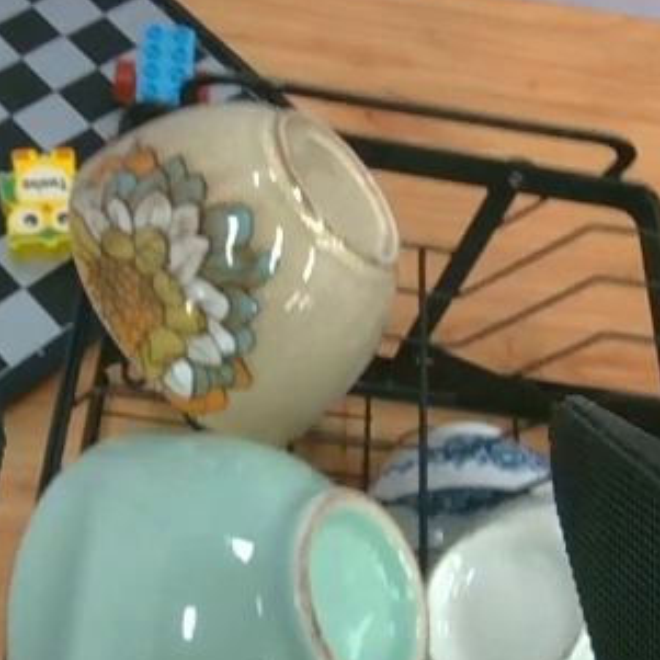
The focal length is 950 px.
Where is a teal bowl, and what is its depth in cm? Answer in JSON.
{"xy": [215, 599], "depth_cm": 21.2}
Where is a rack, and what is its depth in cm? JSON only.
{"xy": [540, 319], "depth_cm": 62.8}
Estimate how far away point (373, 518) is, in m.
0.244
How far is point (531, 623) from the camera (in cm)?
23.6
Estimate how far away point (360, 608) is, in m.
0.232
